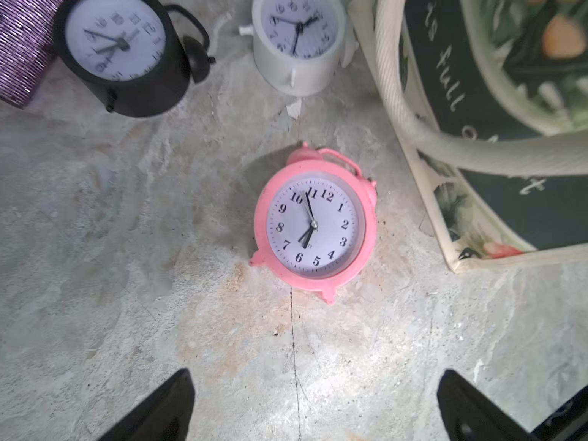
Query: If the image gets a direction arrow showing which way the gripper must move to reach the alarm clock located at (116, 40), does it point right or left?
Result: Left
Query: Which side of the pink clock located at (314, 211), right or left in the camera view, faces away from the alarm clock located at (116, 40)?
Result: Right
